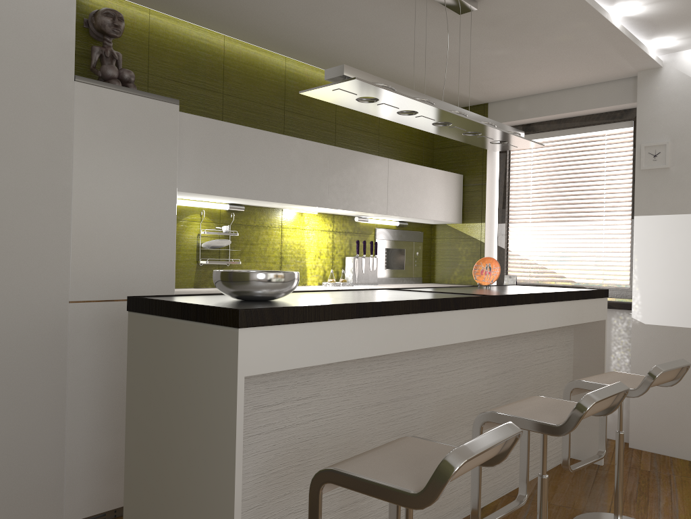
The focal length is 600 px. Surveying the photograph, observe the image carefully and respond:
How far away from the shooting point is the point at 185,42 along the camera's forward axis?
3.63 m

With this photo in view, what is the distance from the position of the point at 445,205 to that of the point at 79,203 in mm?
3187

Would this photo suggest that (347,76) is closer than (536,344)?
Yes

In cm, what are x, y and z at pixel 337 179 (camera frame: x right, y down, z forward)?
(-5, -55, 415)

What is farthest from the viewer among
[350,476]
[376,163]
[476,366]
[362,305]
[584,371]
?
[376,163]

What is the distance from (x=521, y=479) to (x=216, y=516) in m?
1.36

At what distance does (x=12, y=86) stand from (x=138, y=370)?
1355 millimetres

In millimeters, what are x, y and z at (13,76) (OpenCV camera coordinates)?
(-1388, -767, 2505)

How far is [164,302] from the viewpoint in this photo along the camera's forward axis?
78.1 inches

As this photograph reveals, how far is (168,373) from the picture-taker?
6.46 feet

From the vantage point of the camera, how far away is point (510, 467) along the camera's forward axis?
11.1 feet

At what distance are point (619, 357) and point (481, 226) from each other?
1533mm

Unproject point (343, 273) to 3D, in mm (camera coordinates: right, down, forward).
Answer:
(-13, 105, 4522)

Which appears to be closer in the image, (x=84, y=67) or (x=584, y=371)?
(x=84, y=67)

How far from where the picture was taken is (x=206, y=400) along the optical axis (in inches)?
71.5

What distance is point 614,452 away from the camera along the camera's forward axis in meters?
4.13

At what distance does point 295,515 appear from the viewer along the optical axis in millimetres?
2169

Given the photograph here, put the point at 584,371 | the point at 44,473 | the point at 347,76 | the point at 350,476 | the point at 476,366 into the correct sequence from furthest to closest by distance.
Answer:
the point at 584,371, the point at 476,366, the point at 44,473, the point at 347,76, the point at 350,476

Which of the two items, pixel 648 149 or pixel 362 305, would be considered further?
pixel 648 149

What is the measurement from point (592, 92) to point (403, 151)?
1563 millimetres

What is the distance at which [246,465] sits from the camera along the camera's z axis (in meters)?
2.00

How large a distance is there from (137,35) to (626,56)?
3082mm

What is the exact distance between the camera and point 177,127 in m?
3.07
